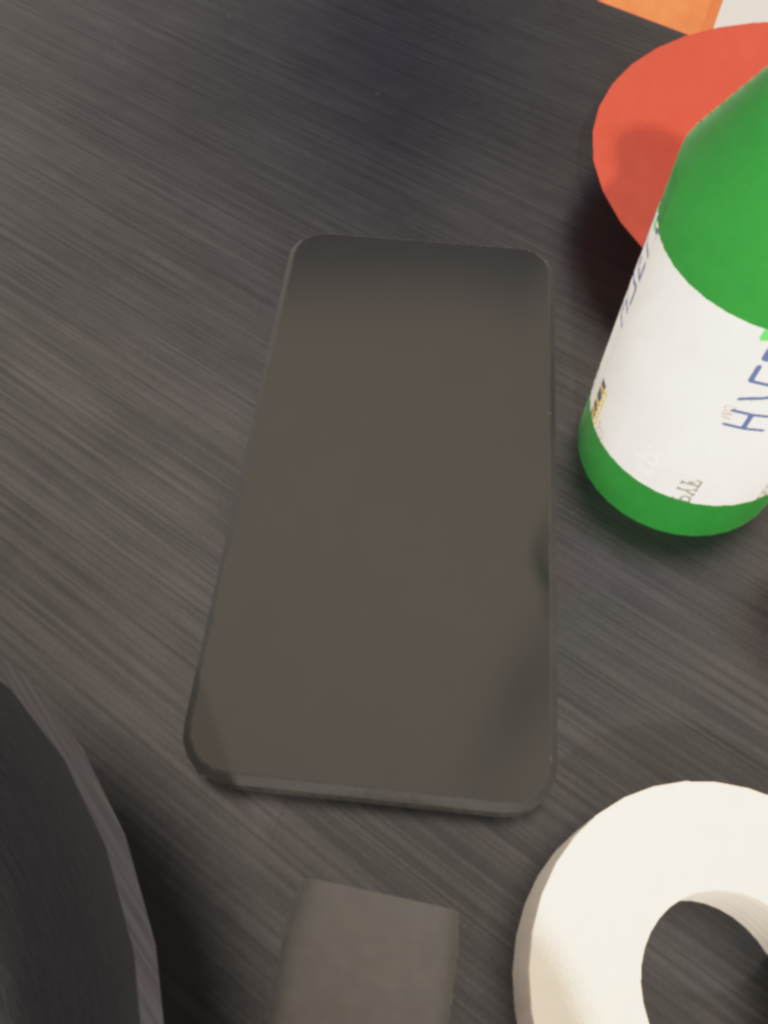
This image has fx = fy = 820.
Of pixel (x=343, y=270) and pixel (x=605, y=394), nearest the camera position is pixel (x=605, y=394).
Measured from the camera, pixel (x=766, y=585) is 19.6 centimeters away.
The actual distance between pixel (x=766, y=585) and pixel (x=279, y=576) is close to 11.6 centimeters.
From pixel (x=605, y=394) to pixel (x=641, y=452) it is 1.6 centimeters.
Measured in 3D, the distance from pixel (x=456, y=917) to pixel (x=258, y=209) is 21.0 centimeters.
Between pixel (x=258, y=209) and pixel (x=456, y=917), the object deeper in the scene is pixel (x=258, y=209).
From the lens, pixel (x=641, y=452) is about 18.6 centimeters away.
